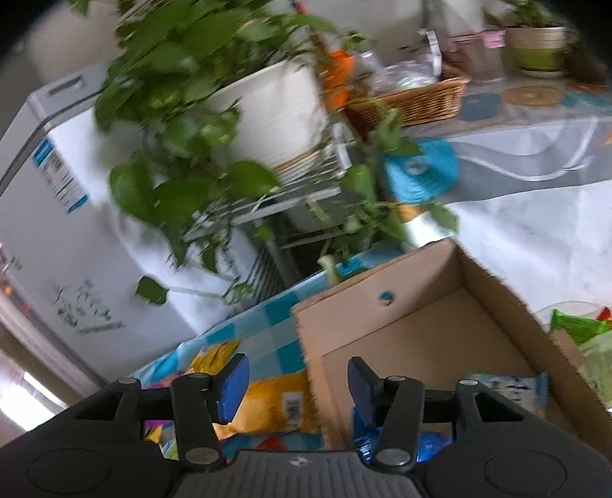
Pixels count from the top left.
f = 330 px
ok so the spot at (283, 321) and the spot at (335, 141), which one is further away from the camera in this shot Answer: spot at (283, 321)
Between the spot at (335, 141) and the spot at (218, 221), how far is it? Give it in centimetres. Answer: 17.8
Who's farther from the camera here, the spot at (561, 254) or the spot at (48, 184)? Answer: spot at (561, 254)
What's the distance from my viewpoint to the spot at (218, 221)? Give it in centimetres. Answer: 40.7
How much extra distance from the camera does the spot at (578, 215) have compared with the spot at (458, 350)? Give it in centimetres. Answer: 9.7
How far is it from the spot at (48, 184) over to the spot at (578, 215)? Give it in centimetres. Answer: 79.1
